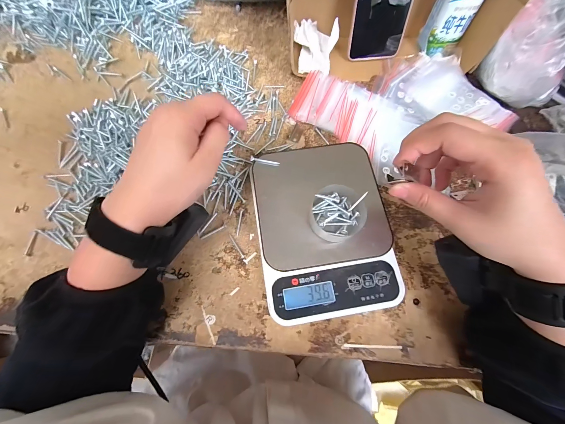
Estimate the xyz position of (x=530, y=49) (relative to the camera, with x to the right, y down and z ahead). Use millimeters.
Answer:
(294, -192, 285)

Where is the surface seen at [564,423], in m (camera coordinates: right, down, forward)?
(0.222, 0.166, 0.188)

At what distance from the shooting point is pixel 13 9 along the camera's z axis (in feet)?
1.253

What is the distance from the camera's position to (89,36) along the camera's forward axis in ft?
1.221

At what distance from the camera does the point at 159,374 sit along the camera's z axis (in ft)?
1.254

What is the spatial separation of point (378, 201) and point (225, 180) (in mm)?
187

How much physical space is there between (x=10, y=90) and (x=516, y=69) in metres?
0.690

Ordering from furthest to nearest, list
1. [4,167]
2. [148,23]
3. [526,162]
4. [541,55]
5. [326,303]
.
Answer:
1. [148,23]
2. [4,167]
3. [541,55]
4. [326,303]
5. [526,162]

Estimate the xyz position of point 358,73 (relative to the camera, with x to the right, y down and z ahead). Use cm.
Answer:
(11.8, -21.4, 37.1)

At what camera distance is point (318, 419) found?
0.822 ft

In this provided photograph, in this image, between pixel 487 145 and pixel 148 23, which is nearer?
pixel 487 145

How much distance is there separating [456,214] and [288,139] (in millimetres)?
224

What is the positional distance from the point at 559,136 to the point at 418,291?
0.233 meters

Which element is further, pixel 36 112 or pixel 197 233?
pixel 36 112

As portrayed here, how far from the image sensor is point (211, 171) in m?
0.197

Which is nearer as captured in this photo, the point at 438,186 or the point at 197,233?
the point at 438,186

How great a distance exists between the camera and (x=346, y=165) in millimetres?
286

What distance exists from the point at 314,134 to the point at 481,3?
27.1 centimetres

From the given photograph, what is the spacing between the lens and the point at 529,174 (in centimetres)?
13.9

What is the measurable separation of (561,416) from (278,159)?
1.091 feet

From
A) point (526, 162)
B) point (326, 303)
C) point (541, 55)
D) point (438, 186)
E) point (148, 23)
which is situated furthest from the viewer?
point (148, 23)

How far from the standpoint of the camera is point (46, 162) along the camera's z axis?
31.7 cm

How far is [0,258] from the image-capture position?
274mm
